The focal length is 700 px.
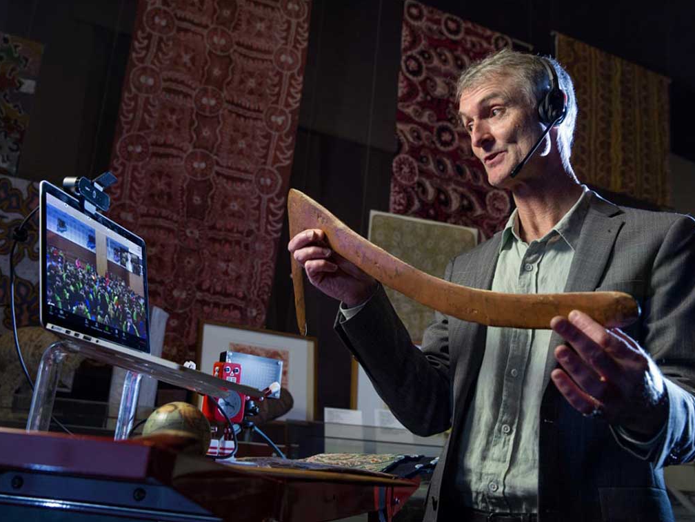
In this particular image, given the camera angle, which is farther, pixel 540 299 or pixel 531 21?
pixel 531 21

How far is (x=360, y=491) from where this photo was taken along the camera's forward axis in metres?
1.33

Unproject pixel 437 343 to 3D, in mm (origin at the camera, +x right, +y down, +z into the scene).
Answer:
(216, 198, 1699)

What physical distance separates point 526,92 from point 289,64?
3.41 meters

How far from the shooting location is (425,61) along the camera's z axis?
5427 mm

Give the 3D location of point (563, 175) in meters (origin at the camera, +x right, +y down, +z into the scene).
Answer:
(0.50, -0.20, 1.66)

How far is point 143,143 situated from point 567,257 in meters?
3.33

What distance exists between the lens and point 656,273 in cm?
135

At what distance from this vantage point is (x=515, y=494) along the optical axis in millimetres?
1316

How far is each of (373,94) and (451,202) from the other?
988 mm

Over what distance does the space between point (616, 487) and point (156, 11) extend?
4.14m

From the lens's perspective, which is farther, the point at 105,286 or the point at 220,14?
the point at 220,14

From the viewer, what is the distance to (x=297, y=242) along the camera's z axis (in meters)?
1.27

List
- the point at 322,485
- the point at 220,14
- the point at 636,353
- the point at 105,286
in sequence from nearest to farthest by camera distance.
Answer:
the point at 636,353 < the point at 322,485 < the point at 105,286 < the point at 220,14

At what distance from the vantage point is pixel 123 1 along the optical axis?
454cm

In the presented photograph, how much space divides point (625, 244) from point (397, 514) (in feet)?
4.76

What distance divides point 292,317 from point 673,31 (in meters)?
4.09

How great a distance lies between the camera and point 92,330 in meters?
1.42

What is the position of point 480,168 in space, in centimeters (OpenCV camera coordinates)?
(103, -71, 547)

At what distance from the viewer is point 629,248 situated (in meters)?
1.40

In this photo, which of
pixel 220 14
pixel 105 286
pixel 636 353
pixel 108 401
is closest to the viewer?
pixel 636 353

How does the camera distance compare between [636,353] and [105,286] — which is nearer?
[636,353]

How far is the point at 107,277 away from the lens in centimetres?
158
